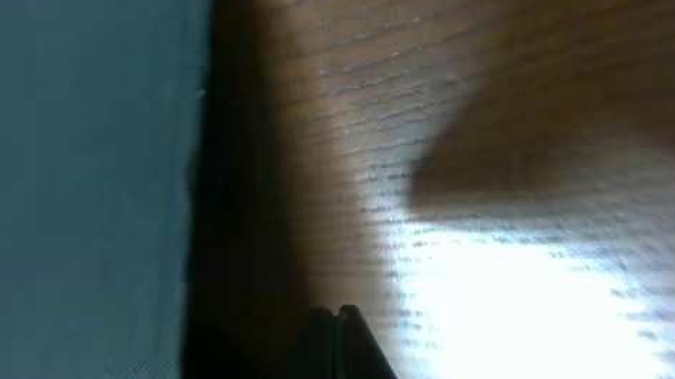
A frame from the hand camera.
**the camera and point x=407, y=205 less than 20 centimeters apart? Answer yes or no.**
Yes

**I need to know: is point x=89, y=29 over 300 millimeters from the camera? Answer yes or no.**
No

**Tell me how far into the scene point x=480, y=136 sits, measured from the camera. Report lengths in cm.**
~10.3 centimeters

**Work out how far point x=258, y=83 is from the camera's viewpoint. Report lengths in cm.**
~12.5 centimeters

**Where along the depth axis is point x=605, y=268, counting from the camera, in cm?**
~10.1 centimeters

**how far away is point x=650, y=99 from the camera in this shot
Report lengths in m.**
~0.087 meters

